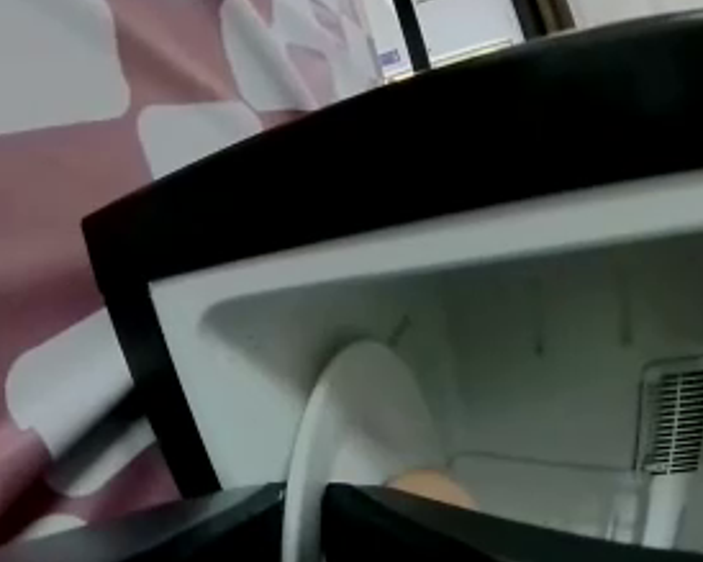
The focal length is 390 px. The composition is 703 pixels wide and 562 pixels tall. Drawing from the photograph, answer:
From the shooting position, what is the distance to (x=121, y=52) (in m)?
0.13

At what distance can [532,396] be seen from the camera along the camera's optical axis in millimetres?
262

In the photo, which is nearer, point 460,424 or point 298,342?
point 298,342

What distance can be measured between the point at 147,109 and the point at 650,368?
0.33 meters

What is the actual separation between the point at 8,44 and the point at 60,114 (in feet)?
0.10

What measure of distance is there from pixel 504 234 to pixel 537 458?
287mm

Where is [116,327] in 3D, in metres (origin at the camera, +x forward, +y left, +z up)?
(0.093, 0.063, -0.012)

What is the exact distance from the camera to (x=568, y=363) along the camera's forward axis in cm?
24.7

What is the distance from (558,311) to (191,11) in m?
0.28

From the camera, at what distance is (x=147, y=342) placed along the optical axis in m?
0.09

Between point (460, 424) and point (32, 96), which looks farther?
point (460, 424)

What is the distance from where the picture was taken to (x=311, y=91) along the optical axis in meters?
0.29

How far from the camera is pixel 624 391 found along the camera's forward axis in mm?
237

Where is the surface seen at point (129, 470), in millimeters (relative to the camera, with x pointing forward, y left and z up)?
(108, 73, -63)

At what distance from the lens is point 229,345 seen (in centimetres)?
8.8

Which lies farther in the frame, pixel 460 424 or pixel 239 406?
pixel 460 424

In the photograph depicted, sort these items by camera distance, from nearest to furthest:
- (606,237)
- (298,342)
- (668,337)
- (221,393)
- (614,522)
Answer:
1. (606,237)
2. (221,393)
3. (298,342)
4. (668,337)
5. (614,522)

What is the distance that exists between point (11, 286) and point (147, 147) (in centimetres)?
8.0

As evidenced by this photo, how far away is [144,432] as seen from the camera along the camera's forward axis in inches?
4.63

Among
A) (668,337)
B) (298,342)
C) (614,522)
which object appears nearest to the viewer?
(298,342)

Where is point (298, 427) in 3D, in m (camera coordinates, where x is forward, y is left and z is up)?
(0.110, 0.015, -0.044)

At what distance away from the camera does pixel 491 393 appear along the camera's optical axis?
272 mm

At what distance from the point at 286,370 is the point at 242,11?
0.23 m
